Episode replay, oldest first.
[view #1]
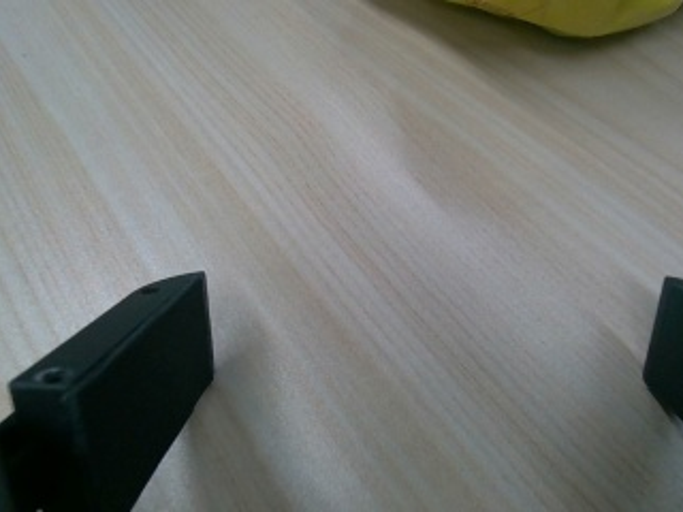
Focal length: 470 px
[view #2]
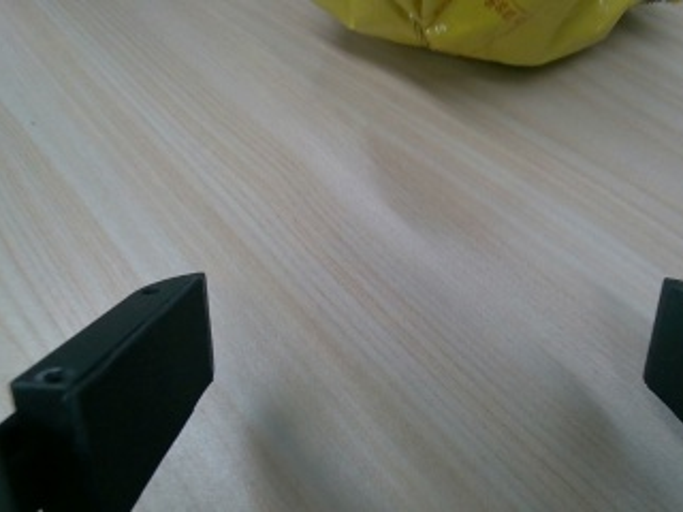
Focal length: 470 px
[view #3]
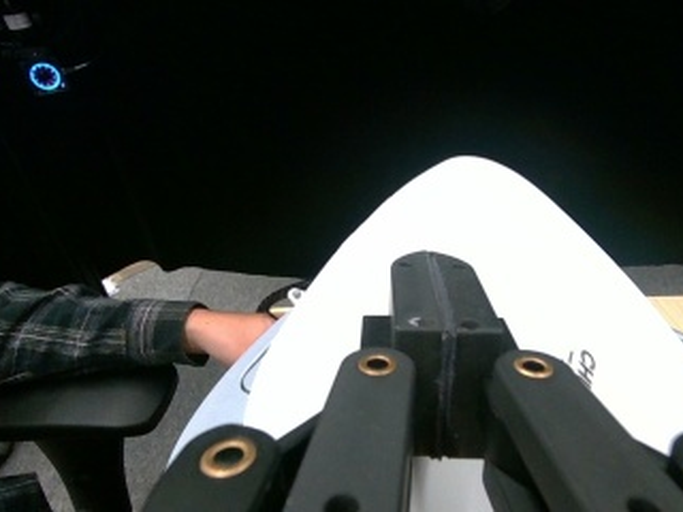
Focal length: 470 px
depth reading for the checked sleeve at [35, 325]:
46 centimeters.
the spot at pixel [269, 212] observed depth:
133 centimeters.
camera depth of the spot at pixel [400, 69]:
104 centimeters.
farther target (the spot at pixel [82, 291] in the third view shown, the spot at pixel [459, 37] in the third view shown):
The spot at pixel [459, 37] in the third view shown.
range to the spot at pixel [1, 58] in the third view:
104 centimeters.
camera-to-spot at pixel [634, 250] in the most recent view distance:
133 centimeters.
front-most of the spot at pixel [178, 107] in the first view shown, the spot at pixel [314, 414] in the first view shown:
The spot at pixel [314, 414] in the first view shown.
